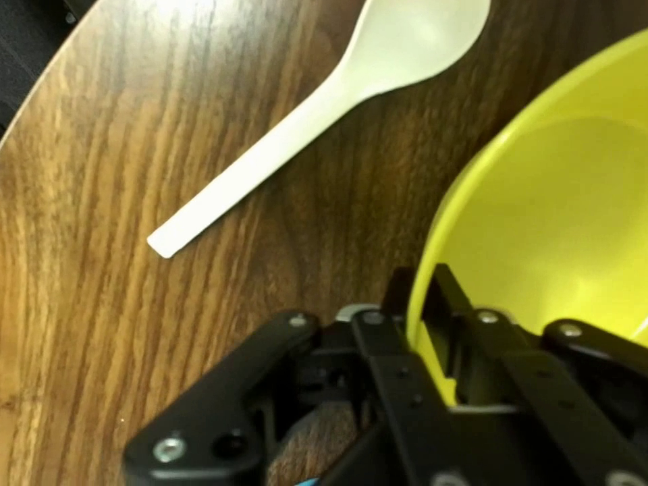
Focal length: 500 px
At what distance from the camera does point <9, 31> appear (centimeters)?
105.5 centimeters
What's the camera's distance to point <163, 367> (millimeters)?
202 millimeters
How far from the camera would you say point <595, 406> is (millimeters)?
88 millimeters
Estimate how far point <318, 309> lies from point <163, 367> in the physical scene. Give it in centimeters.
6.8 centimeters
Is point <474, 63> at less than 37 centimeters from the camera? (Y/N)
Y
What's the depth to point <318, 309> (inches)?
8.0 inches
